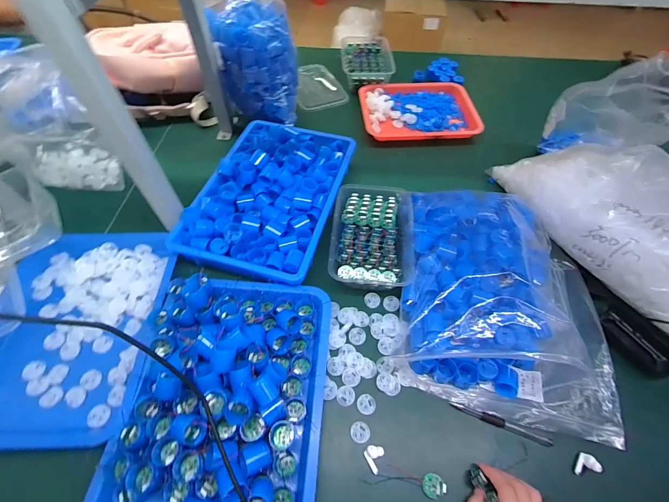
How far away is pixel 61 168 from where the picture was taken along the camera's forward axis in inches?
27.76

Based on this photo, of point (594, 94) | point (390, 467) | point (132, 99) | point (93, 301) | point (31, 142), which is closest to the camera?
point (390, 467)

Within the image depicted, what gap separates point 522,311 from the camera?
1.462 feet

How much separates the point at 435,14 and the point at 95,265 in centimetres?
236.4

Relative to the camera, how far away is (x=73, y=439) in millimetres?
424

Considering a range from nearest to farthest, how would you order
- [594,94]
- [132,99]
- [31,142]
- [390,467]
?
[390,467]
[594,94]
[31,142]
[132,99]

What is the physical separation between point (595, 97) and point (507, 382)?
0.56m

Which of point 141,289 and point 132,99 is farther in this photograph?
point 132,99

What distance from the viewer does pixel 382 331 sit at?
52.0 centimetres

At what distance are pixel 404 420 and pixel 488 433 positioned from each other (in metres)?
0.11

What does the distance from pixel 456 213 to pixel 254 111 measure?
51.1 centimetres

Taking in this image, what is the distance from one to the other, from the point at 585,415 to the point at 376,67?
89.5 centimetres

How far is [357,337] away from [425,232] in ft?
0.70

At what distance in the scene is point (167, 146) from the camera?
78.0 centimetres

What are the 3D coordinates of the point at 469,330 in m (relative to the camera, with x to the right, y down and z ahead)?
(0.185, 0.109, 0.451)

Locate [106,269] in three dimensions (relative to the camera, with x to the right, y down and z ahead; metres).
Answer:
(-0.393, 0.031, 0.563)

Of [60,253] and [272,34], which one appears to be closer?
[60,253]

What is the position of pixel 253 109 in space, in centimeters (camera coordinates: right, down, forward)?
(-18.9, -33.1, 75.5)

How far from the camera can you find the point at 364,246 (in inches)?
21.78

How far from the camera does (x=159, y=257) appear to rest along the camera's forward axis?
0.59 meters

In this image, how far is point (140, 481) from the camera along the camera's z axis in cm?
38.1

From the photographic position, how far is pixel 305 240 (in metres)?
0.56

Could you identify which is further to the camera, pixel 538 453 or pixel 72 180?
pixel 72 180
